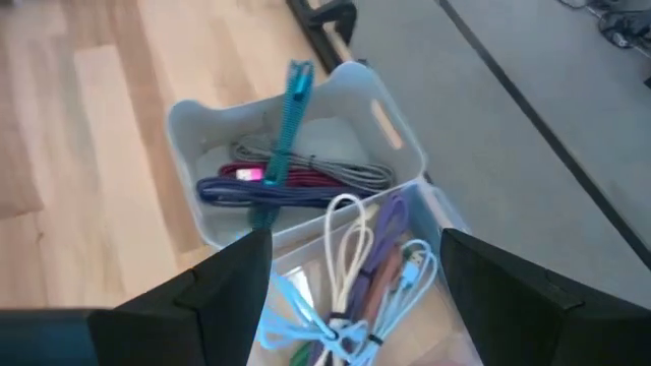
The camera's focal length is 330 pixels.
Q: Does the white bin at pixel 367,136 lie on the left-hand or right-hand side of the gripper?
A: Right, that's it.
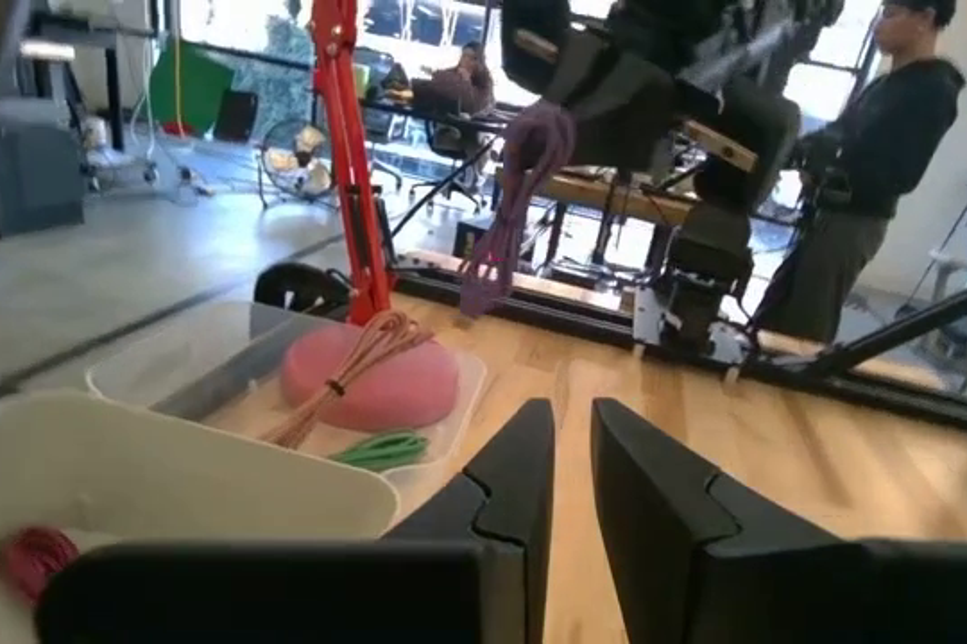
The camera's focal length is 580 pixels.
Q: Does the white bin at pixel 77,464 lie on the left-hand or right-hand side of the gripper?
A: Left, that's it.
